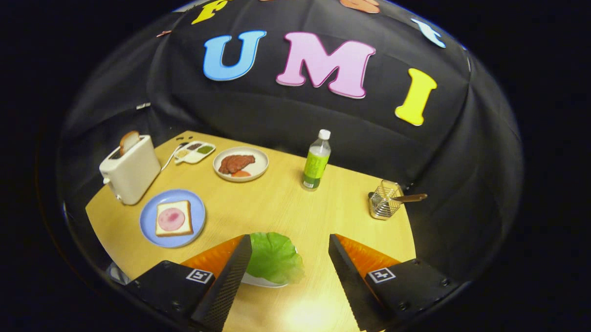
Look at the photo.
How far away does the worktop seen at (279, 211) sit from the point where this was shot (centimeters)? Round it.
around 41 centimeters

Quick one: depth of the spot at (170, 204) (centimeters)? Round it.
around 31 centimeters

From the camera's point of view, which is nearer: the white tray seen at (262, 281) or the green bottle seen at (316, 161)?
the white tray

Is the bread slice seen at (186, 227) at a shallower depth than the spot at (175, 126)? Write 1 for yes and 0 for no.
1

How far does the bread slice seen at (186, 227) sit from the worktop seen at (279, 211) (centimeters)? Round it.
around 25 centimeters

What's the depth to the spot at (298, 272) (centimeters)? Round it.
around 25 centimeters

